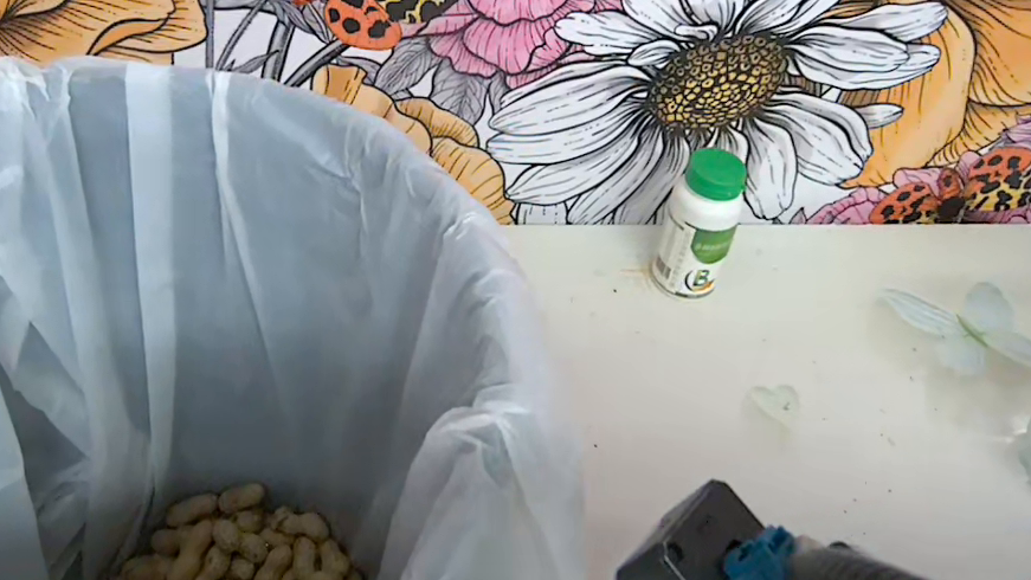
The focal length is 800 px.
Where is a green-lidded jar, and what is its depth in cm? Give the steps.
Pixel: (706, 200)
Edge pixels: (670, 291), (730, 152)
Size in pixels = sqrt((730 - 670)^2 + (291 - 152)^2) = 151 px
Real size ≈ 10.8 cm
Distance = focal length * real size / size in pixels = 800 * 10.8 / 151 = 57.2 cm
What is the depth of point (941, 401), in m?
0.561
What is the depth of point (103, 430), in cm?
32.9
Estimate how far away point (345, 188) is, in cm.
27.2
